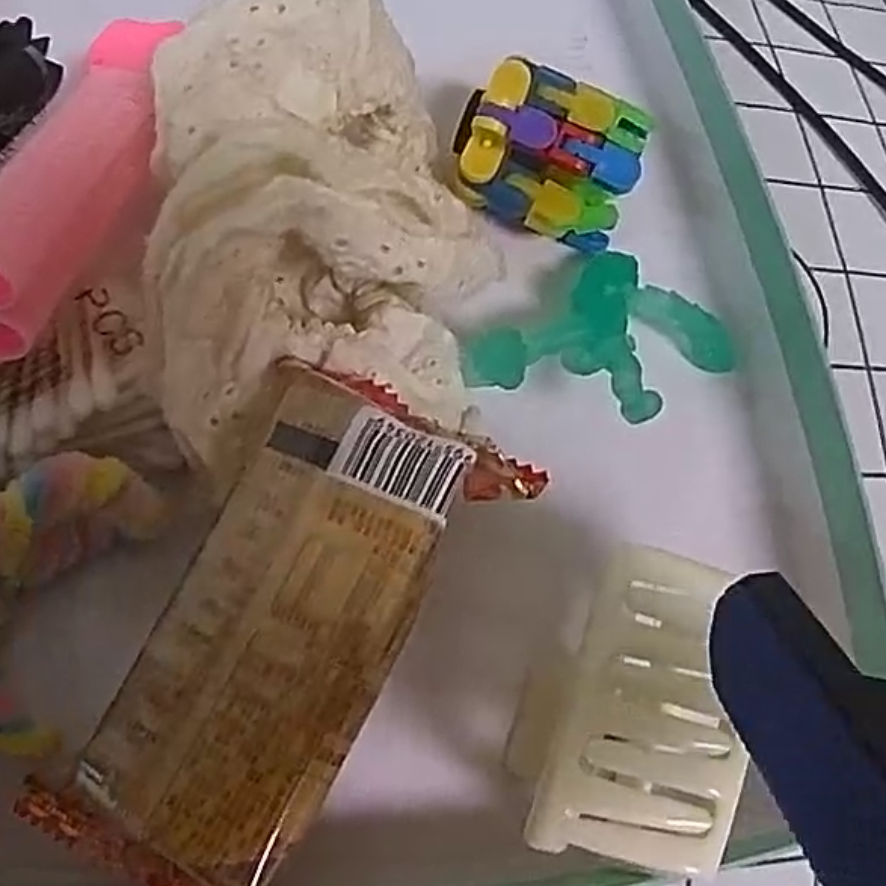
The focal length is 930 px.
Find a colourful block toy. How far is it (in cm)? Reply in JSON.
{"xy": [548, 153], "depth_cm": 20.0}
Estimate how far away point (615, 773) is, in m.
0.12
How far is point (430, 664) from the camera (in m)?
0.17
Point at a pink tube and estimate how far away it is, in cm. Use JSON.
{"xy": [12, 255], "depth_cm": 15.4}
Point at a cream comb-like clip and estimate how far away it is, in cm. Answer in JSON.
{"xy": [624, 738], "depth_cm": 12.3}
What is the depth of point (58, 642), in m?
0.18
